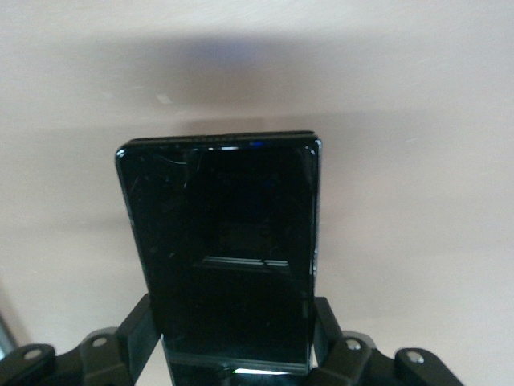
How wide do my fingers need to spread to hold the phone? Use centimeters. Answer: 6.8
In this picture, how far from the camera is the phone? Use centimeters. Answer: 11.0
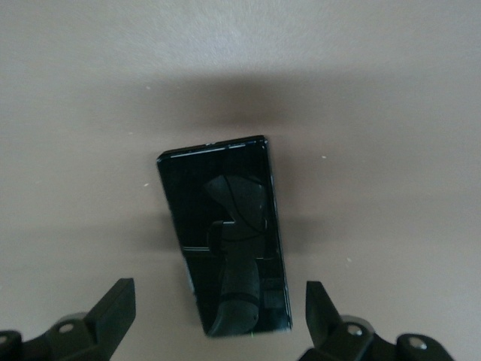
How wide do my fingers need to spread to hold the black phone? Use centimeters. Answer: 6.8
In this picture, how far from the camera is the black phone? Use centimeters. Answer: 18.5
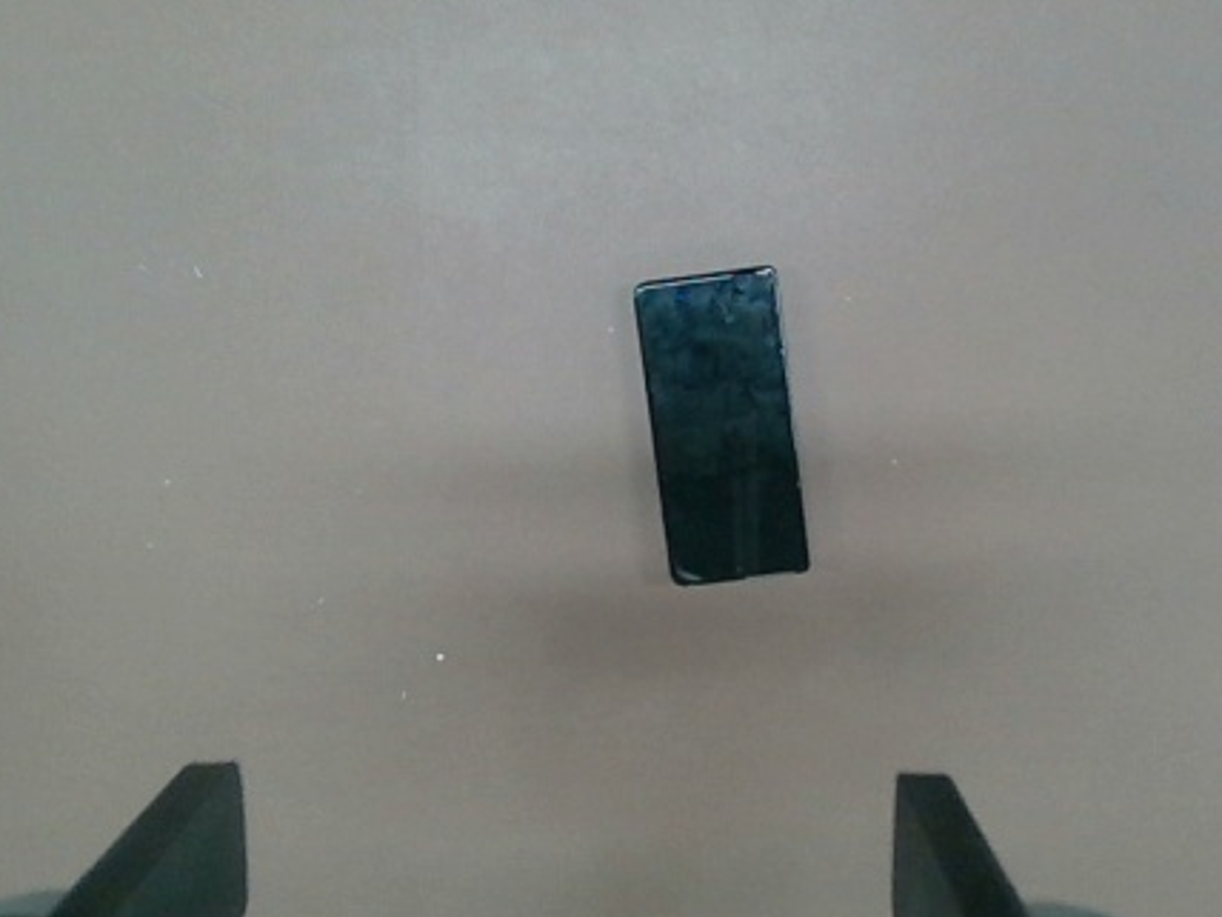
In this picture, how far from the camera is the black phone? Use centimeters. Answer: 55.3
